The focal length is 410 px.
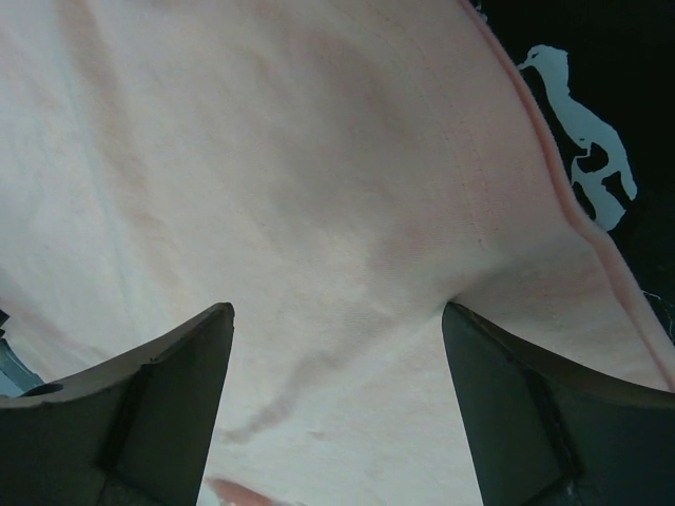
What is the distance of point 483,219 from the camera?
4.97 inches

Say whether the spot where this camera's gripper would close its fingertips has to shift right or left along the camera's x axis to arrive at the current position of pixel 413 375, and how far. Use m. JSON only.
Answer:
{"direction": "right", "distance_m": 0.034}

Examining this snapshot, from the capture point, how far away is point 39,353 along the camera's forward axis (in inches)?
19.35

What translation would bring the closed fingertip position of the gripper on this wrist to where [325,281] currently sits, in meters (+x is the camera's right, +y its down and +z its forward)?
(-0.005, -0.009, 0.027)

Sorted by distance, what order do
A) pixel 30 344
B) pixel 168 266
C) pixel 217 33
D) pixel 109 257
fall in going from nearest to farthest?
pixel 217 33
pixel 168 266
pixel 109 257
pixel 30 344

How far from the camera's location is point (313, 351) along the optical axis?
0.687 feet

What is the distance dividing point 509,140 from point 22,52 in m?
0.21

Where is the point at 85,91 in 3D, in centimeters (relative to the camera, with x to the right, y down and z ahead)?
(-11.2, -7.3, 17.9)

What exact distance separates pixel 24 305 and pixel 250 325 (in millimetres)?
327

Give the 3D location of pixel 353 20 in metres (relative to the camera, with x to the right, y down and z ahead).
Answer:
(0.003, -0.064, 0.111)

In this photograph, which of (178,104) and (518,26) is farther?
(178,104)

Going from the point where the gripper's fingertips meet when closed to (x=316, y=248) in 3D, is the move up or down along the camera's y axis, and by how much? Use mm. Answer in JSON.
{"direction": "up", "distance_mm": 23}

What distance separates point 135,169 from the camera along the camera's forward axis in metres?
0.20

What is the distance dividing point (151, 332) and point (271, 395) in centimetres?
10.4

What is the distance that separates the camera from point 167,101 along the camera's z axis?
0.526ft

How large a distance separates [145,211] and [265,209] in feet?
0.27

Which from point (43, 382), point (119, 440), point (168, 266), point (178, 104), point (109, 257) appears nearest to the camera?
point (119, 440)

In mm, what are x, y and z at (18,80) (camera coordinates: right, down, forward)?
(-157, -86, 198)

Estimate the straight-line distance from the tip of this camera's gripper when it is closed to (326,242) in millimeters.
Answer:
29

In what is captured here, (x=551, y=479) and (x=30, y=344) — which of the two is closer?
(x=551, y=479)

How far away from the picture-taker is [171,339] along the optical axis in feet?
0.35

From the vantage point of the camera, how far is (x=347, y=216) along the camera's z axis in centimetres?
15.0

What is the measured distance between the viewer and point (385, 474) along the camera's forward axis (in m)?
0.25

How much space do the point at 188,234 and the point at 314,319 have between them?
7.6cm

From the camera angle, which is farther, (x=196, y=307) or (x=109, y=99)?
(x=196, y=307)

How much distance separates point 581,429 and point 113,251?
0.856 feet

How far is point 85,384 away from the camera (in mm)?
78
